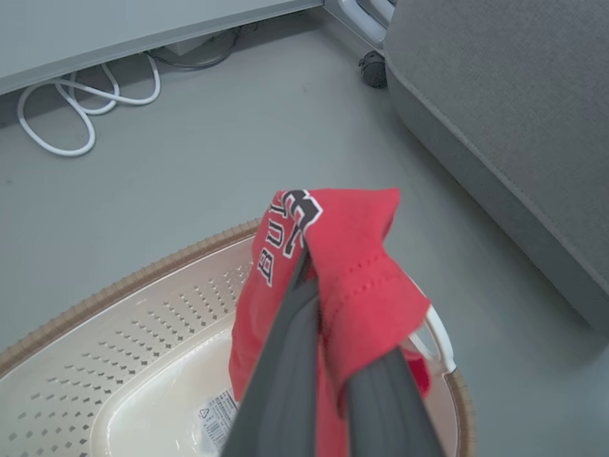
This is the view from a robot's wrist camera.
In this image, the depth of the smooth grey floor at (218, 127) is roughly 0.484 m.
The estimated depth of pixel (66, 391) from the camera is 0.246 m.
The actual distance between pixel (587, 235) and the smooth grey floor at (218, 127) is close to 0.490 m.
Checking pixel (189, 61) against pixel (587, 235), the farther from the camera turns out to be pixel (189, 61).
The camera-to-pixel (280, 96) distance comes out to 0.528 m.
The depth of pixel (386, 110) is 0.537 m.
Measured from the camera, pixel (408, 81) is 0.388 m away.
